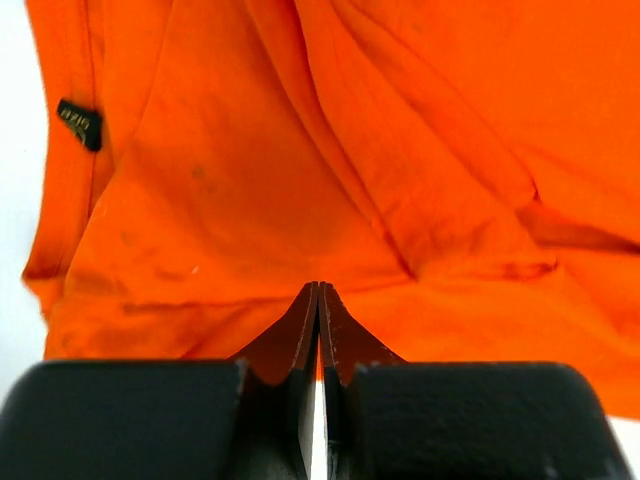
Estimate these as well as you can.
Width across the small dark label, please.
1.2 centimeters
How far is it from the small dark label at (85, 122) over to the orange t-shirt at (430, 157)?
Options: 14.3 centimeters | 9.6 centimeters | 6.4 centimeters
14.3 centimeters
